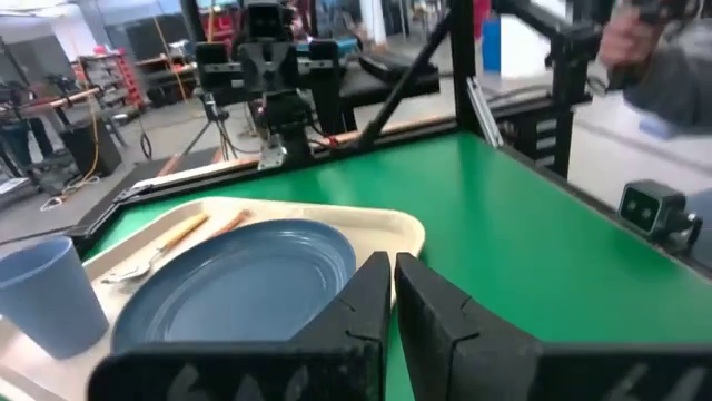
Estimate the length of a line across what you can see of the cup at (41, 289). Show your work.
Real size ~ 12.3 cm
Endpoints: (23, 249), (71, 356)
Size in pixels = sqrt((71 - 23)**2 + (356 - 249)**2) = 117 px
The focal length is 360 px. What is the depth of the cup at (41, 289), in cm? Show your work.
Depth = focal length * real size / size in pixels = 360 * 12.3 / 117 = 37.8 cm
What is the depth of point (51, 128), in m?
3.735
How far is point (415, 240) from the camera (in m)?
0.447
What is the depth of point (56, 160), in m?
3.599
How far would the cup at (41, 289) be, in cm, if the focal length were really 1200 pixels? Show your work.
Depth = focal length * real size / size in pixels = 1200 * 12.3 / 117 = 126.2 cm
